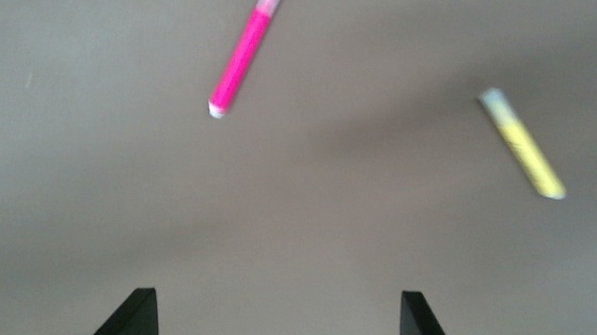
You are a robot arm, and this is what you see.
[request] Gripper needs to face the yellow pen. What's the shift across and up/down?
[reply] Right by 21.9 cm; up by 3.4 cm.
